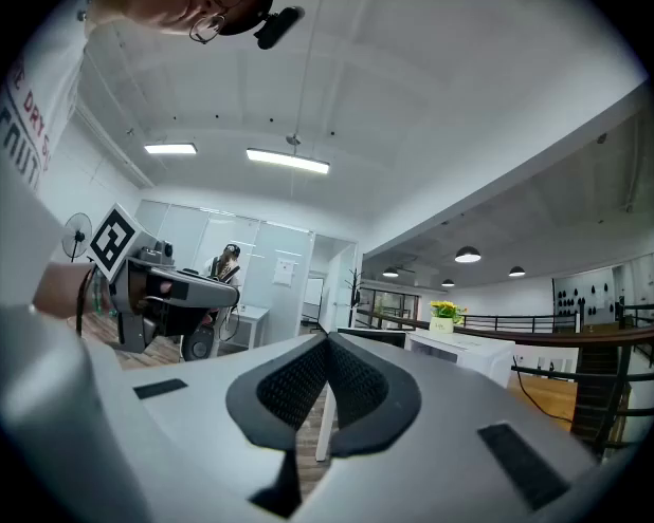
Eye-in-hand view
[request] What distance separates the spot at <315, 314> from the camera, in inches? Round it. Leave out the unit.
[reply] 173
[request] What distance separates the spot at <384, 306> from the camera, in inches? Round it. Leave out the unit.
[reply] 190
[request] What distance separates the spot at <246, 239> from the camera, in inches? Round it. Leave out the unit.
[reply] 109
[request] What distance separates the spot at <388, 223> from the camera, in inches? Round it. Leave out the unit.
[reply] 93
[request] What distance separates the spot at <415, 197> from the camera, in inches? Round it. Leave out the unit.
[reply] 69
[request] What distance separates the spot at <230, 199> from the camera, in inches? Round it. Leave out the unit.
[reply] 110
